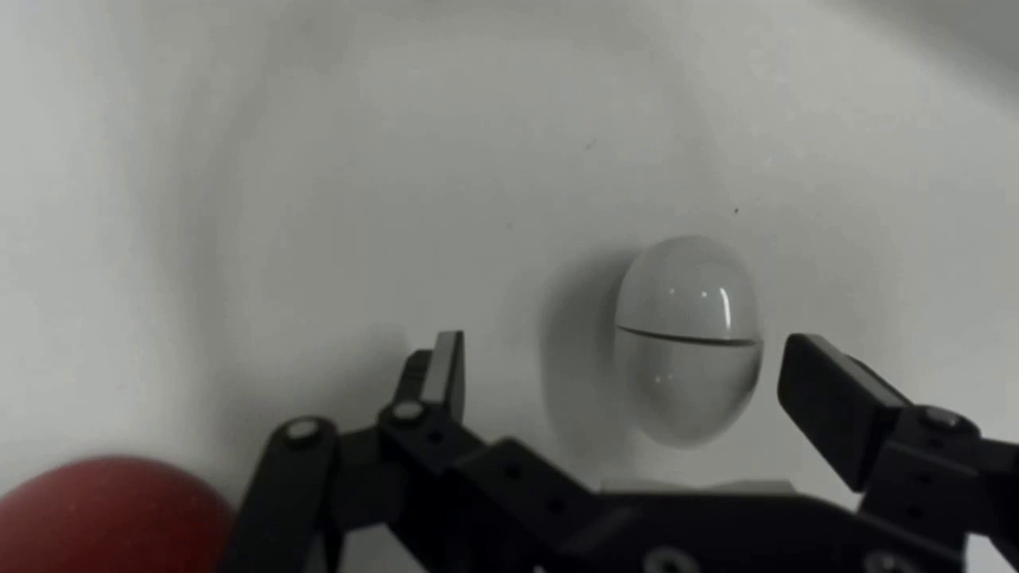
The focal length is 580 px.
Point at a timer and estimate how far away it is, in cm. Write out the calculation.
Pixel: (689, 383)
Opposite edges: (672, 239), (701, 442)
Span in pixels = sqrt((701 - 672)^2 + (442 - 239)^2) = 205 px
Actual span: about 5.8 cm
Distance = focal length * actual span / span in pixels = 580 * 5.8 / 205 = 16.4 cm
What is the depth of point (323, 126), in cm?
17.1
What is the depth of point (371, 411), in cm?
18.1
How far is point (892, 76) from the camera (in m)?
0.189
